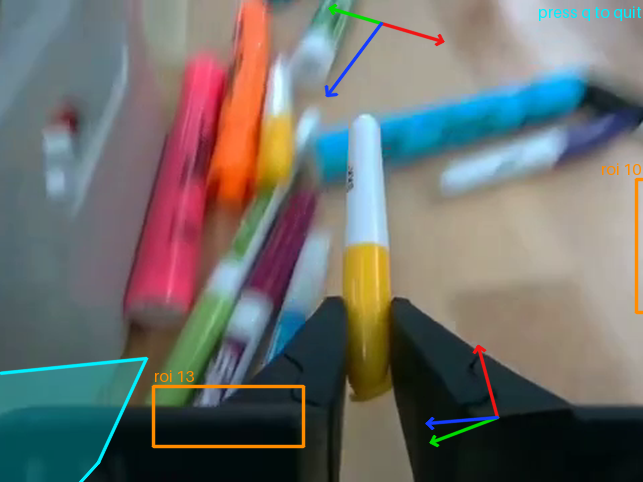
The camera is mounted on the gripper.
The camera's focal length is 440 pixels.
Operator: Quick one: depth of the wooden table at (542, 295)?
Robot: 6 inches
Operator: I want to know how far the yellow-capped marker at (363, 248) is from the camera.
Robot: 4 inches
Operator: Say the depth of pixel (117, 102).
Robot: 5 inches
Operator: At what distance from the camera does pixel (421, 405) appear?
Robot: 3 inches
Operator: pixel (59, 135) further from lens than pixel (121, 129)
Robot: No
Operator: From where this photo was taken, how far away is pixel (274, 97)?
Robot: 7 inches
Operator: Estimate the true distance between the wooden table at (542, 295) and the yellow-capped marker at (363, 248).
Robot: 3 inches
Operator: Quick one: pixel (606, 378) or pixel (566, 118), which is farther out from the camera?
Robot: Pixel (566, 118)
